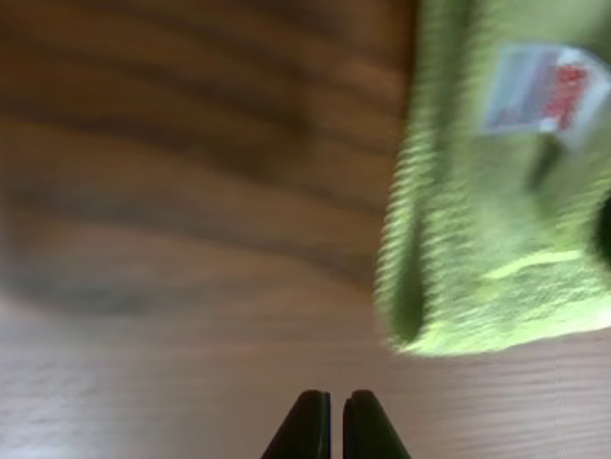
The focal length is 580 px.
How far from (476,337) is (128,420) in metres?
0.084

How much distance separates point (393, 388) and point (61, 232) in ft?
0.326

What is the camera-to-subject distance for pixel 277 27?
0.375ft

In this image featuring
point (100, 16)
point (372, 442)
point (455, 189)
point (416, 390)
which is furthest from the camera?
point (416, 390)

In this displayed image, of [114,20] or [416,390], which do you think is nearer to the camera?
[114,20]

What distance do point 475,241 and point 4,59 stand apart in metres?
0.099

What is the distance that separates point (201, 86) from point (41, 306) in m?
0.054

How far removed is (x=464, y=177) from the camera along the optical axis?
12.4cm

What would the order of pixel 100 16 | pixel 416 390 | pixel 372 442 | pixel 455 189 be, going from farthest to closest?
1. pixel 416 390
2. pixel 455 189
3. pixel 100 16
4. pixel 372 442

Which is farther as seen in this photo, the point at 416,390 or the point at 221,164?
the point at 416,390

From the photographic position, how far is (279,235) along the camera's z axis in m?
0.132

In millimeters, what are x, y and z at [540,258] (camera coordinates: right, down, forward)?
(58, 7, 140)

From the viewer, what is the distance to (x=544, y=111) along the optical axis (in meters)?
0.123

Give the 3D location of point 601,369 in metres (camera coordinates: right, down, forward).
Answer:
(0.108, 0.051, 0.206)

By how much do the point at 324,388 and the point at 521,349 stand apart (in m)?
0.070

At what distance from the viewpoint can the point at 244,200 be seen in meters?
0.125

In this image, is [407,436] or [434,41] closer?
[434,41]

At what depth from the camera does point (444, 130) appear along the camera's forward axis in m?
0.123

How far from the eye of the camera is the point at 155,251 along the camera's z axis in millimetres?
122

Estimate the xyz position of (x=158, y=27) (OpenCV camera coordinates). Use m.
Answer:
(-0.027, -0.037, 0.106)

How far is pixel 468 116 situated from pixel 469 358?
8.5 centimetres

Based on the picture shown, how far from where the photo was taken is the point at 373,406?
0.278 feet

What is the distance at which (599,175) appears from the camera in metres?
0.122
